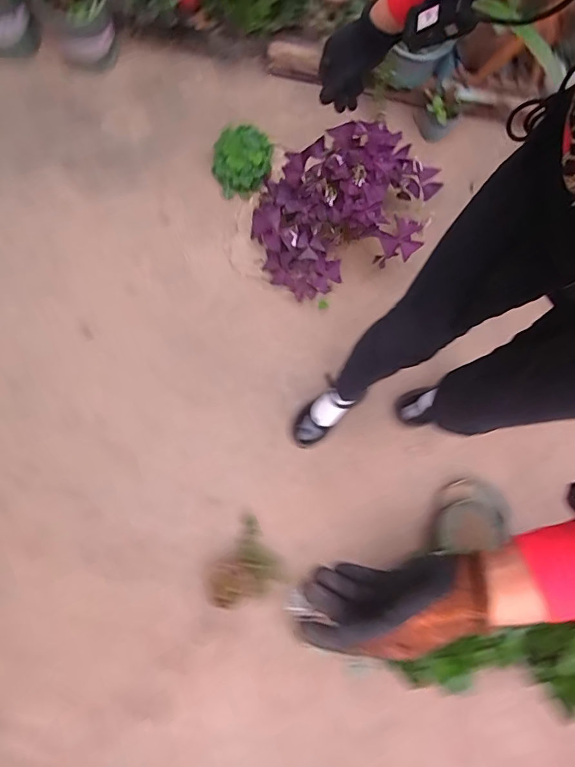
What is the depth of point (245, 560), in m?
1.094
